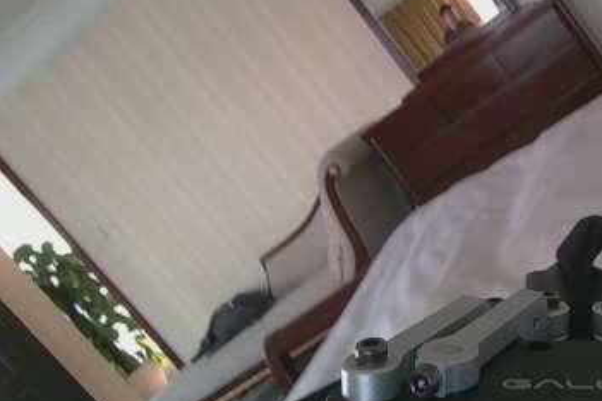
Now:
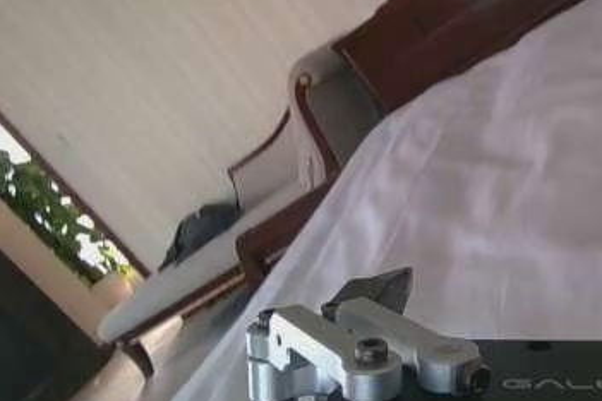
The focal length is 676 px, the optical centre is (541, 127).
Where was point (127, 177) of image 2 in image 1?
[164, 267]
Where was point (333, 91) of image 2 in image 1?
[362, 180]
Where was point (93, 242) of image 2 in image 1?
[130, 331]
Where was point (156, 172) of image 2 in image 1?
[192, 261]
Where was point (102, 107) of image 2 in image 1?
[141, 199]
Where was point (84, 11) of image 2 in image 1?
[127, 108]
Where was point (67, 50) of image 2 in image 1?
[110, 146]
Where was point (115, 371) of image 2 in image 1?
out of view
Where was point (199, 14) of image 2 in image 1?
[234, 107]
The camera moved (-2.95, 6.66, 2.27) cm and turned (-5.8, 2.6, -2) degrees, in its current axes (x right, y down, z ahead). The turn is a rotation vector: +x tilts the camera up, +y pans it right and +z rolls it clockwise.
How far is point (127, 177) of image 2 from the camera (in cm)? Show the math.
Match in image 1: (164, 267)
Lens distortion: small
Corrected for the turn = (164, 267) rotated by (5.8, -2.6, 2) degrees = (125, 186)
Parallax in y = 186 - 177 = 9 px, too small to triangulate
Estimated depth: about 399.6 cm
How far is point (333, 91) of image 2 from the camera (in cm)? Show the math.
Match in image 1: (362, 180)
Lens distortion: small
Corrected for the turn = (362, 180) rotated by (5.8, -2.6, 2) degrees = (329, 105)
Parallax in y = 105 - 91 = 14 px
Pixels from centre = 105 - 127 = -22 px
Depth = (focal length * move down - pixels from centre * move ahead) / parallax = (676 * 6.66 - (-22) * 2.27) / 14 = (4502.16 - (-49.94)) / 14 = 4552.1 / 14 = 325.2 cm
